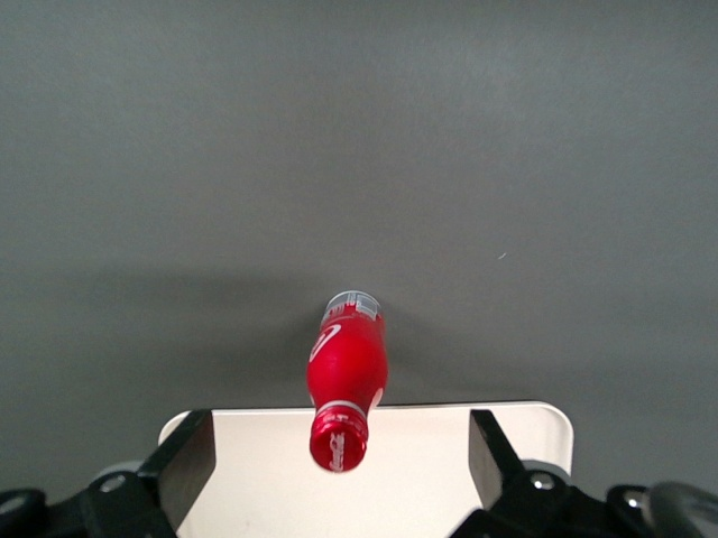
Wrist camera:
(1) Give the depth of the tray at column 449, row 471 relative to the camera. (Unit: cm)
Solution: 39.9 centimeters
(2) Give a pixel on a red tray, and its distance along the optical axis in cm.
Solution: no red tray in view
